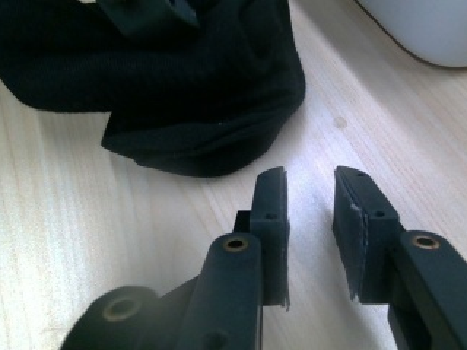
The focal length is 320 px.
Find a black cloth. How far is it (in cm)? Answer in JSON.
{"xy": [202, 94], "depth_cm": 11.2}
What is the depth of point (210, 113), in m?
0.12
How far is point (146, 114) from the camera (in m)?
0.12
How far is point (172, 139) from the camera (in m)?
0.12
